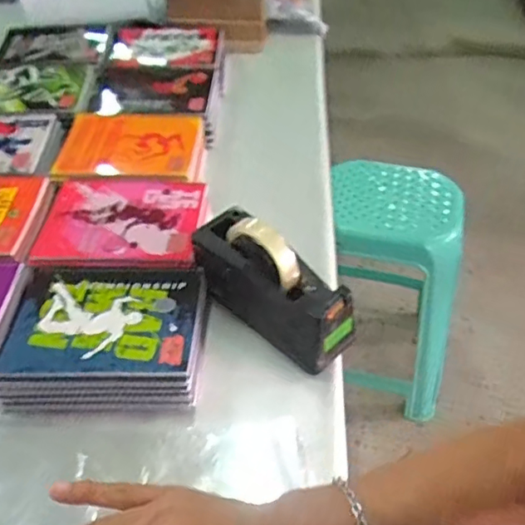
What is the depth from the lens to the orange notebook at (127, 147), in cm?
83.8
